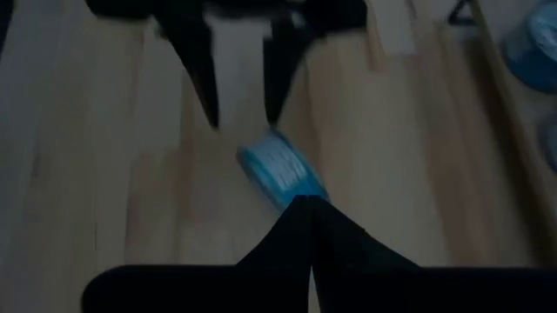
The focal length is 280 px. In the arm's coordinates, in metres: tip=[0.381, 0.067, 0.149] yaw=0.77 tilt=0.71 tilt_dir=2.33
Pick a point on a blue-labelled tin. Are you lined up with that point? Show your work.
Blue-labelled tin: at (277, 169)
Spot straight below the gripper: (290, 237)
Error right in the picture ~ -0.011 m
Error up in the picture ~ 0.039 m
Picture right, in the arm's axes = (cos(yaw), sin(yaw)) = (cos(0.77), sin(0.77)) = (0.718, 0.696)
Picture up, in the arm's axes = (-sin(yaw), cos(yaw)) = (-0.696, 0.718)
Move = error right * picture right + error up * picture up = -0.011 * (0.718, 0.696) + 0.039 * (-0.696, 0.718) = (-0.035, 0.020) m
Goal = tip + move = (0.381, 0.067) + (-0.035, 0.020) = (0.346, 0.087) m
Length of the move = sqrt((-0.035)**2 + 0.020**2) = 0.040 m
Lined up (within 0.02 m)? 0.040 >= 0.02, so no
